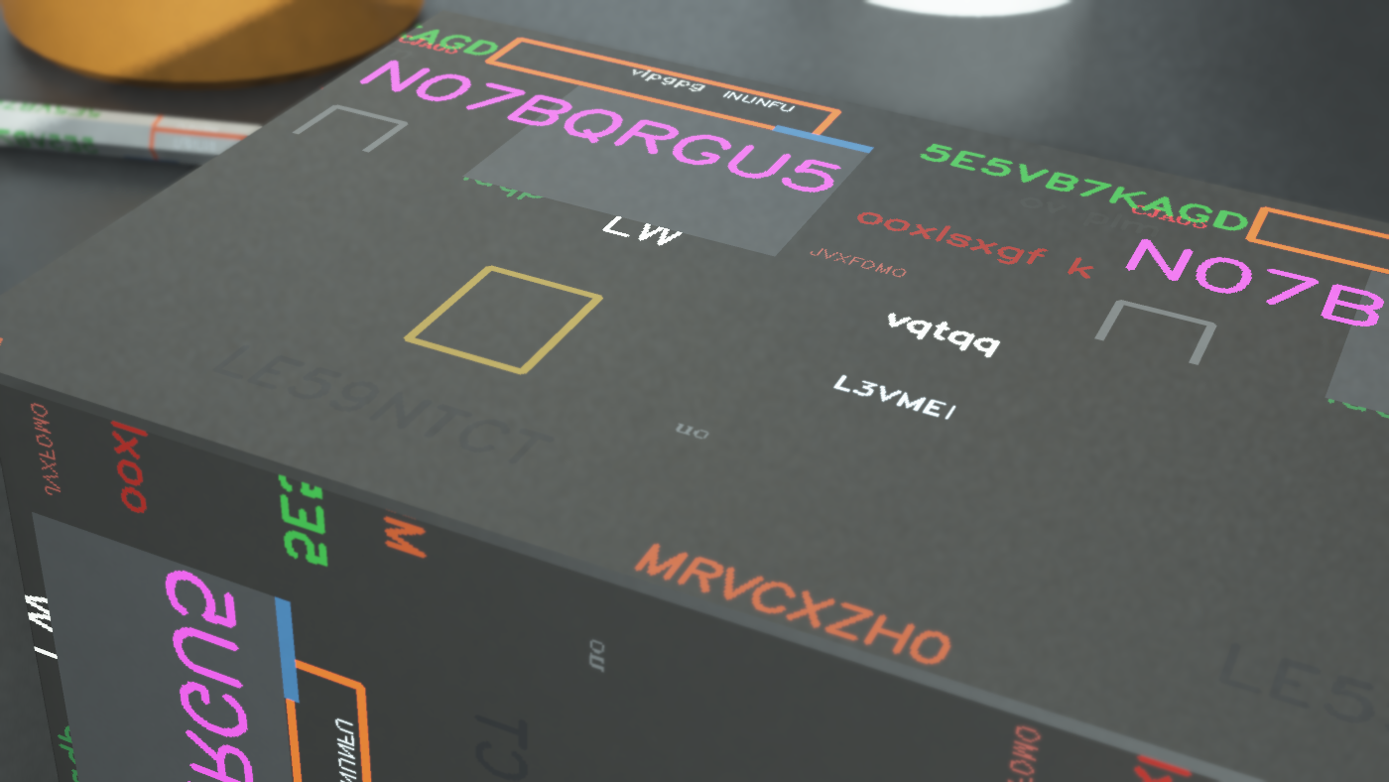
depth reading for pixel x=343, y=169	0.249m
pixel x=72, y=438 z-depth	0.206m
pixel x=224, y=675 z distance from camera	0.215m
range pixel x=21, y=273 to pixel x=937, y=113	0.209m
